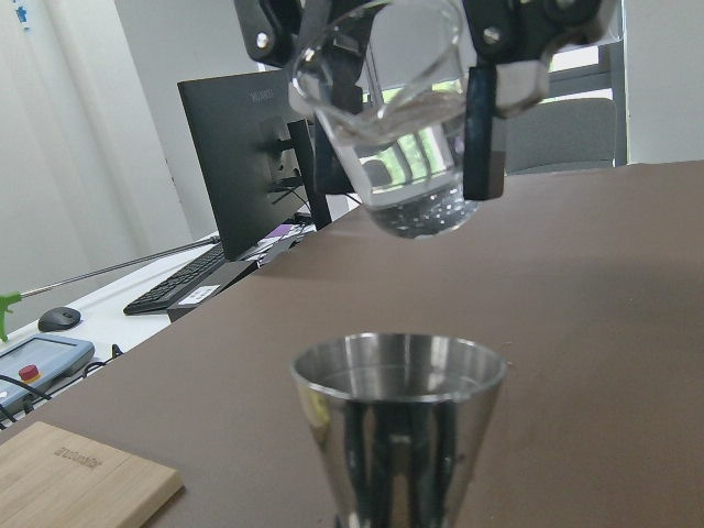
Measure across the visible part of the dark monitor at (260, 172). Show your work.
Real span ≈ 31.0 cm
Edges: (234, 76), (275, 226)
Span in pixels = √((275 − 234)² + (226 − 76)²) = 156 px
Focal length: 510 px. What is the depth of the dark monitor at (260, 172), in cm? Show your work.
Depth = focal length × real span / span in pixels = 510 × 31.0 / 156 = 101.3 cm
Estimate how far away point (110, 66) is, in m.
2.205
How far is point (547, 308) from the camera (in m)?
0.595
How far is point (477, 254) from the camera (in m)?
0.797
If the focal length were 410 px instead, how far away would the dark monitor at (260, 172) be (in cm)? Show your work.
Depth = focal length × real span / span in pixels = 410 × 31.0 / 156 = 81.5 cm
